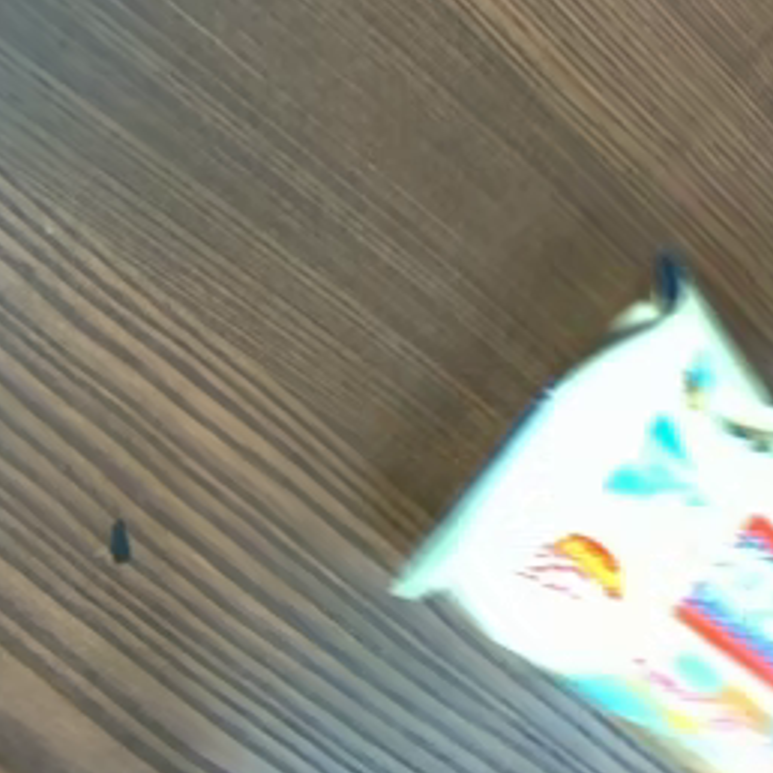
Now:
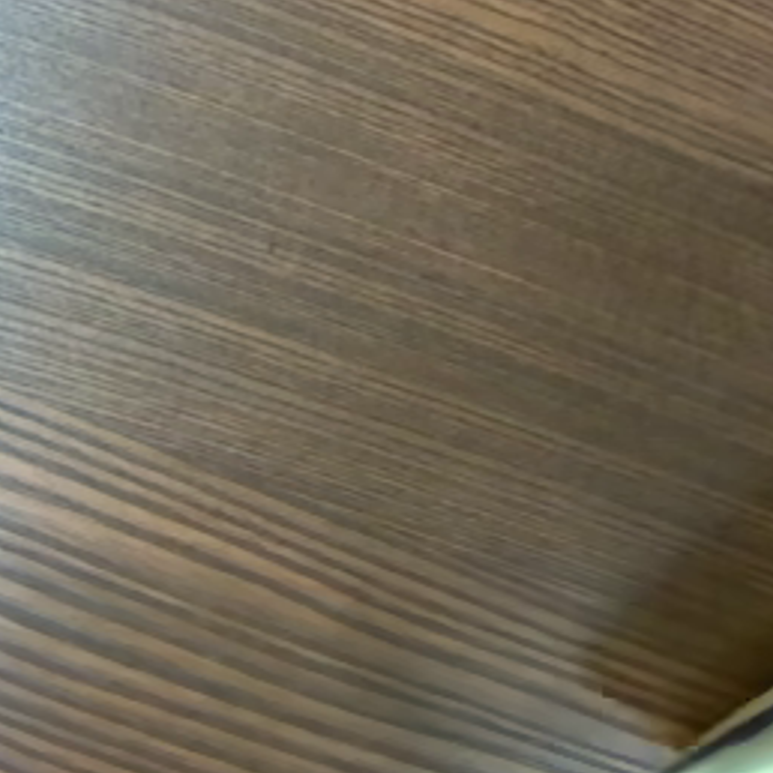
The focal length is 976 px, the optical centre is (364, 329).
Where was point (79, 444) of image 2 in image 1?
[314, 442]
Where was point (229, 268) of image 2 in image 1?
[473, 342]
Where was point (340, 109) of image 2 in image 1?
[591, 252]
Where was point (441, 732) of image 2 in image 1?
[489, 729]
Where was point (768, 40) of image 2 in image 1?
out of view
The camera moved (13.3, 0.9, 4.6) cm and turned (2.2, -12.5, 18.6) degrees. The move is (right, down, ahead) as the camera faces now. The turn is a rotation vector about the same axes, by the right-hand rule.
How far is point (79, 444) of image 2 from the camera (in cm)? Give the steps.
In image 1: (314, 442)
Lens distortion: small
Corrected for the turn = (314, 442) rotated by (-2.2, 12.5, -18.6) degrees = (571, 457)
Shift in x = 571 − 79 = 492 px
Pixels from centre = 571 − 364 = 207 px
Depth = (focal length × move right − pixels from centre × move ahead) ÷ shift = (976 × 13.3 − 207 × 4.6) ÷ 492 = (12980.8 − 952.2) ÷ 492 = 12028.6 ÷ 492 = 24.4 cm
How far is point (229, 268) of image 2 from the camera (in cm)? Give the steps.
In image 1: (473, 342)
Lens distortion: small
Corrected for the turn = (473, 342) rotated by (-2.2, 12.5, -18.6) degrees = (698, 308)
Shift in x = 698 − 229 = 469 px
Pixels from centre = 698 − 364 = 334 px
Depth = (focal length × move right − pixels from centre × move ahead) ÷ shift = (976 × 13.3 − 334 × 4.6) ÷ 469 = (12980.8 − 1536.4) ÷ 469 = 11444.4 ÷ 469 = 24.4 cm
